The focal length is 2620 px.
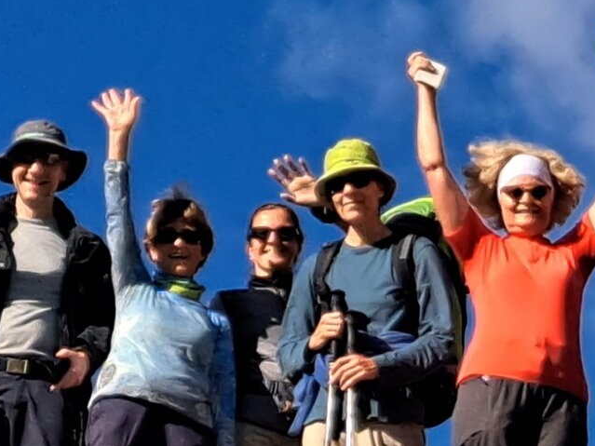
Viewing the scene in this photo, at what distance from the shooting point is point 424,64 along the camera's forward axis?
39.3 feet

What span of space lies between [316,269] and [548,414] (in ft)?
5.62

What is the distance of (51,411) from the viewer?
1198 centimetres

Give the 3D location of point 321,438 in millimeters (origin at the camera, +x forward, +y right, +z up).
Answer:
(11762, 108, -964)

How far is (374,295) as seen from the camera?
11.9 meters

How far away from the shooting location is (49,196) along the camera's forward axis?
1287 cm

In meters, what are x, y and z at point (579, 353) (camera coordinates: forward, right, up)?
(11.18, 1.21, -0.56)

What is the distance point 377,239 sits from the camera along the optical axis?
40.3 ft

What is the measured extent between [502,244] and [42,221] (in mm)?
2423

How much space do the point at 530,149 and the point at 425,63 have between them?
0.80 metres

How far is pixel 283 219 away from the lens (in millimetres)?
13320

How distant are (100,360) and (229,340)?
28.2 inches

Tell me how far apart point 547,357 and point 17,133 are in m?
3.31

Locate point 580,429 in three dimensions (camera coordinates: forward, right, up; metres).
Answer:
(10.95, 1.19, -0.87)

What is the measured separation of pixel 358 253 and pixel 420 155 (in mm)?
758

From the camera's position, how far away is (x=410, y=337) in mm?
11867

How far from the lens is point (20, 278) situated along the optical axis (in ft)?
40.6

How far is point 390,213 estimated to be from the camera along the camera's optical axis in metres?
12.7

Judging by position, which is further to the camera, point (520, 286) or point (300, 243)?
point (300, 243)
